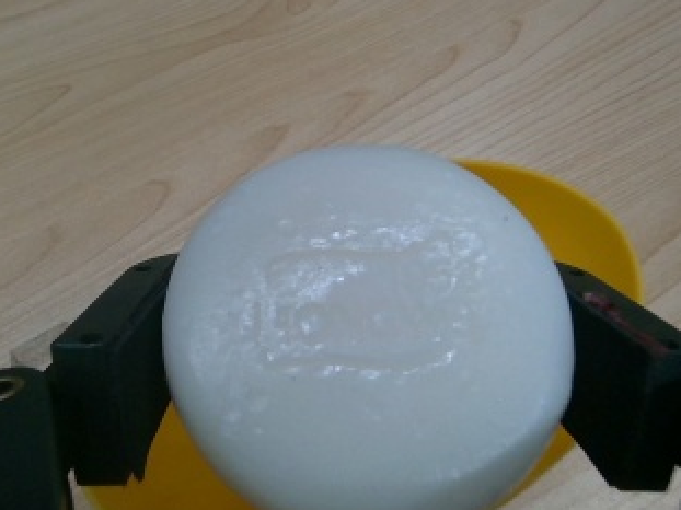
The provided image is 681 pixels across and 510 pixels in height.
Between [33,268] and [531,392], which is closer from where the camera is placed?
[531,392]

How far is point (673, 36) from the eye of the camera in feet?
0.716

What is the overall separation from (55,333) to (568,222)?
0.156 metres

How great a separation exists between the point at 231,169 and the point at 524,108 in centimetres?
12.0

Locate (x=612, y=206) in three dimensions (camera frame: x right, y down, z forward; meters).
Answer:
(0.100, -0.018, 0.183)

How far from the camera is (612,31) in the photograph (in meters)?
0.217

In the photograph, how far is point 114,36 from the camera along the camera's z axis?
0.200 meters

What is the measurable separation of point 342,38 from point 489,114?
2.78 inches

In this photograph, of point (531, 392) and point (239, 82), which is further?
point (239, 82)

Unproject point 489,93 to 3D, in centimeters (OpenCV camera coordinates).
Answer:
(6.1, -6.6, 20.0)

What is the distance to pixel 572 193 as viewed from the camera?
11.8cm

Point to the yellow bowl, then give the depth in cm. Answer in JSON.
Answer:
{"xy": [594, 228], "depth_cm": 11.7}

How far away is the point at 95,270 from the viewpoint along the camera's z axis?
0.521 feet

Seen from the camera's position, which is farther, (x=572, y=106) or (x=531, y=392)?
(x=572, y=106)

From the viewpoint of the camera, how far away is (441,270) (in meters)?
0.066

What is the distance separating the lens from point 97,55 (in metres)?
0.195

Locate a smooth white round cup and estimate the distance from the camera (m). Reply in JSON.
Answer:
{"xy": [366, 333], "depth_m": 0.062}

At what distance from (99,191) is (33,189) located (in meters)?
0.025

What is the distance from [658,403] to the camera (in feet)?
0.222
